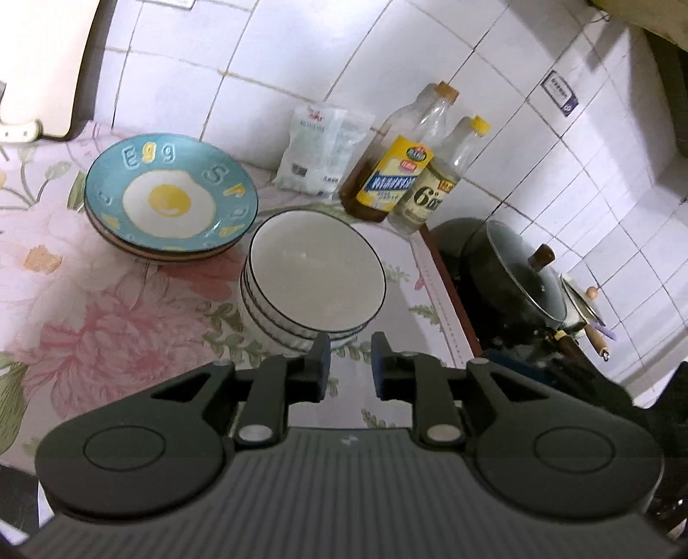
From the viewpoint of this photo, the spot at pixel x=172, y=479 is 4.3 centimeters away.
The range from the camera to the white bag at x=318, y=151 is 45.2 centimeters.
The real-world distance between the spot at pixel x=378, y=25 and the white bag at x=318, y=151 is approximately 20.7 centimeters.
